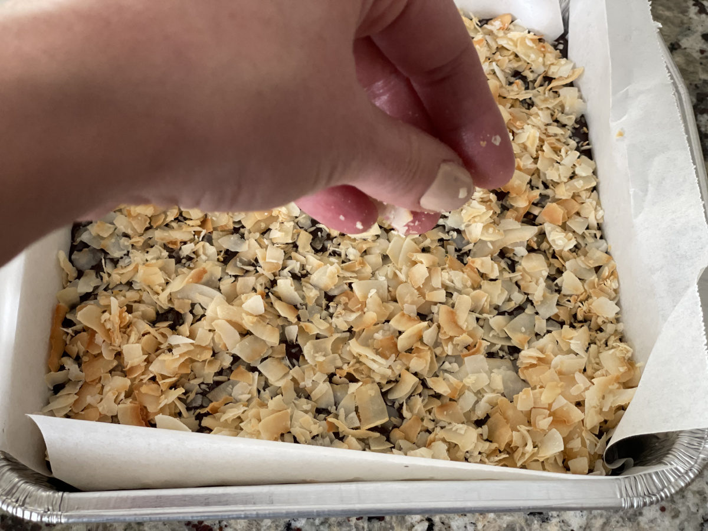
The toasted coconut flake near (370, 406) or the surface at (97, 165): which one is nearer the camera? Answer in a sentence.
Of the toasted coconut flake near (370, 406) and the surface at (97, 165), nearest the camera position is the surface at (97, 165).
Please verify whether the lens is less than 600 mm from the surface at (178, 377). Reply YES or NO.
YES
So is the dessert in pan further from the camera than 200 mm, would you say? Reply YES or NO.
YES
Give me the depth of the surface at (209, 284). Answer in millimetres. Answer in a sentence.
Along the camera's viewing axis, the surface at (209, 284) is 326 mm out.
